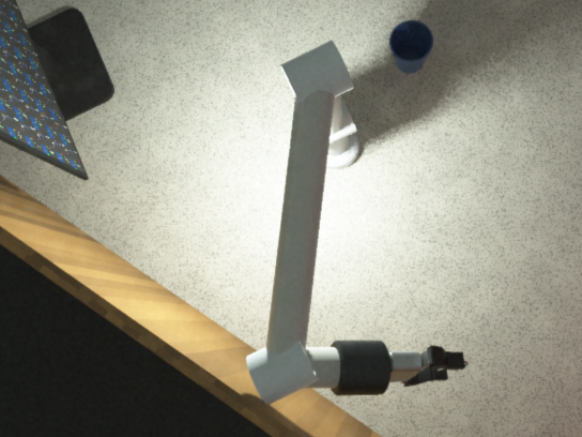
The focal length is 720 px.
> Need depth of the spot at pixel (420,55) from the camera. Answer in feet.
4.6
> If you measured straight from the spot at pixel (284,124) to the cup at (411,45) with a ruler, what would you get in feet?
1.0
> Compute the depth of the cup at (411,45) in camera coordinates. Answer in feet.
4.6
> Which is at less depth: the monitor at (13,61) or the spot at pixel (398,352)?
spot at pixel (398,352)
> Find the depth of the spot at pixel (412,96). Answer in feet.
4.6
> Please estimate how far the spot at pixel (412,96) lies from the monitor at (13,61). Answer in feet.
2.4
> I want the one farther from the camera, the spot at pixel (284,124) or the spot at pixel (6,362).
spot at pixel (6,362)
